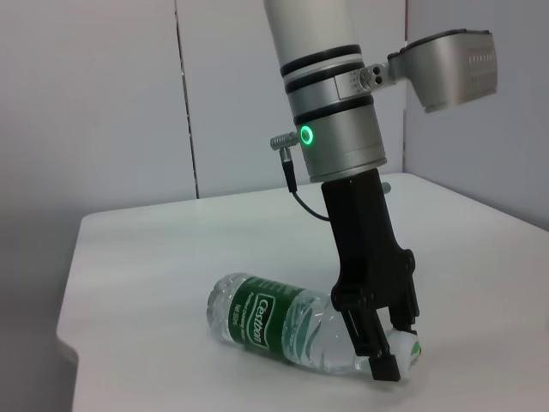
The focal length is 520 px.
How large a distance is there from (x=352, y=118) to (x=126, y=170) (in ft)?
2.036

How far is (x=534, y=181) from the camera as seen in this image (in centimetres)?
70.5

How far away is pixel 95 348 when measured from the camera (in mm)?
477

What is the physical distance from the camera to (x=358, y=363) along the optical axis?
405 mm

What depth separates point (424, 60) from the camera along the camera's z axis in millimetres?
313

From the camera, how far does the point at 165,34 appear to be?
32.78 inches

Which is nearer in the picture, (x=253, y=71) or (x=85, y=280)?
(x=85, y=280)

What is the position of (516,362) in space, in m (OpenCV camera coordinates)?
(0.190, 0.125, 0.422)

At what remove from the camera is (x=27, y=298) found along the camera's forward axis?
899 mm

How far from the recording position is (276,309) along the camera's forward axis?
41.9 centimetres

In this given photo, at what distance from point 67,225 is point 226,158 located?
0.955 feet

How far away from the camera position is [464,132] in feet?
2.711

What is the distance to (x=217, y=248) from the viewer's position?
0.694 m

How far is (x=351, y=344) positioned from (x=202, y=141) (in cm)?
58.0

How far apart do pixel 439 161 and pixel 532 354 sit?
51.4cm

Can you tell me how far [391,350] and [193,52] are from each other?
631 mm

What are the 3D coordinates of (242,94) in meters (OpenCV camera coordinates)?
(-0.066, -0.194, 0.897)

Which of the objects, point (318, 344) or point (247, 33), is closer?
point (318, 344)

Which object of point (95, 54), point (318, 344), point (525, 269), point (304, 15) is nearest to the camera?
point (304, 15)

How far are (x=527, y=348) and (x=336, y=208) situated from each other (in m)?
0.222

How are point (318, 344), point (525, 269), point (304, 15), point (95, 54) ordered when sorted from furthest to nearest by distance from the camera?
1. point (95, 54)
2. point (525, 269)
3. point (318, 344)
4. point (304, 15)

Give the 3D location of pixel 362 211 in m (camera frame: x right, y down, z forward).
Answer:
(0.055, 0.003, 0.346)

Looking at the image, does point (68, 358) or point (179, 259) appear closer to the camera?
point (68, 358)
